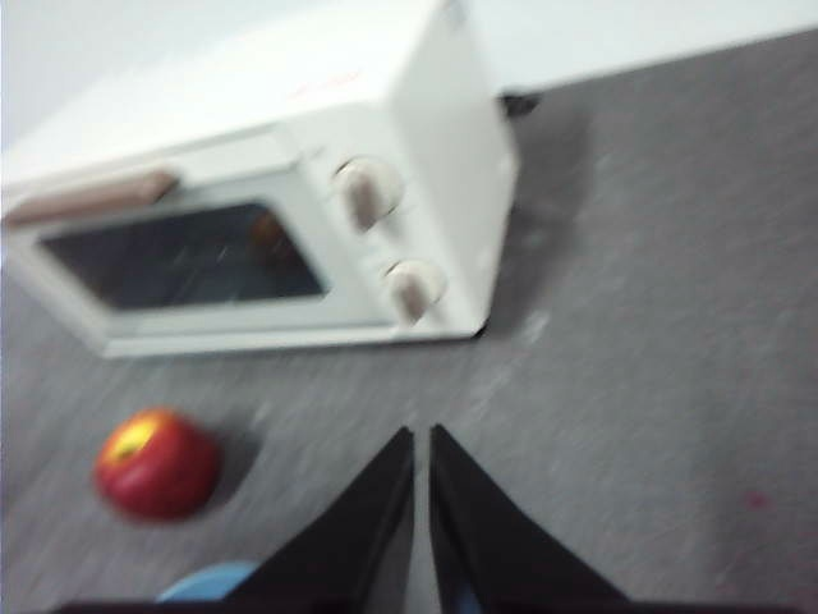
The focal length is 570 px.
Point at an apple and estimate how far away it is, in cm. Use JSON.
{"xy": [157, 464], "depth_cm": 35.8}
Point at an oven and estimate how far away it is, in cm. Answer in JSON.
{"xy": [275, 244], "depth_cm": 37.7}
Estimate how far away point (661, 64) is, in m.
0.638
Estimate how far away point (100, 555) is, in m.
0.395
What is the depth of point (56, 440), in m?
0.503
